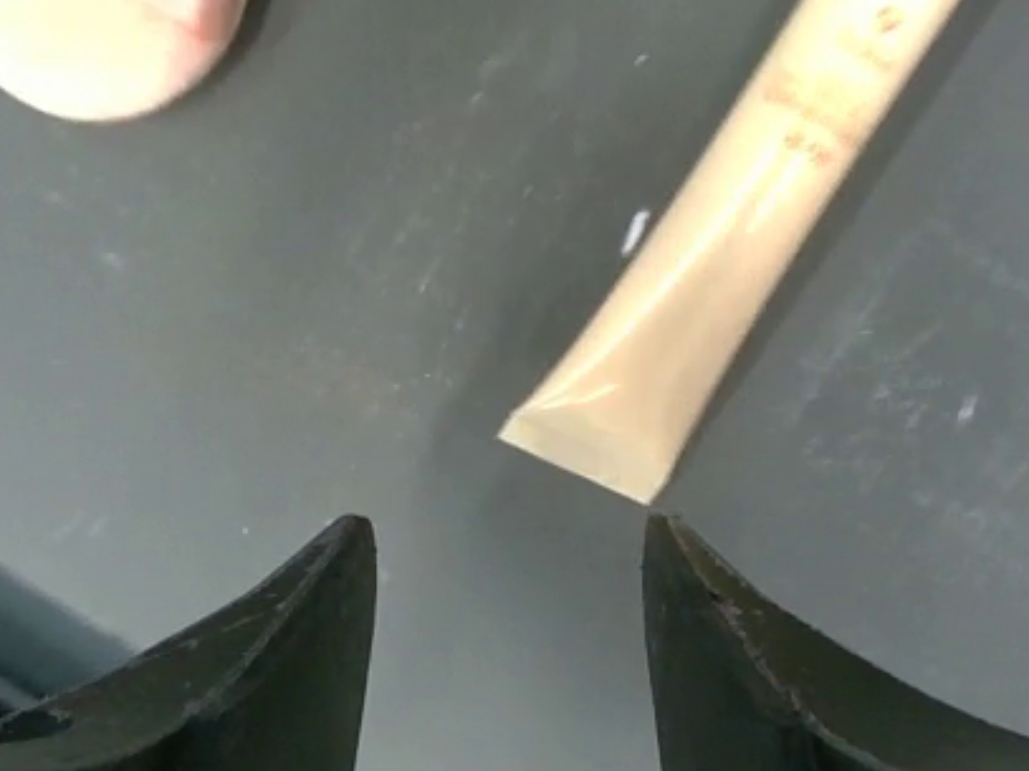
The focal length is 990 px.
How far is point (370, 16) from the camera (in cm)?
15.9
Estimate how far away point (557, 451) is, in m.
0.165
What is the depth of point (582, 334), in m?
0.168
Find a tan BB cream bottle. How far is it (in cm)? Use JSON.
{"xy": [615, 413], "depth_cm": 16.1}
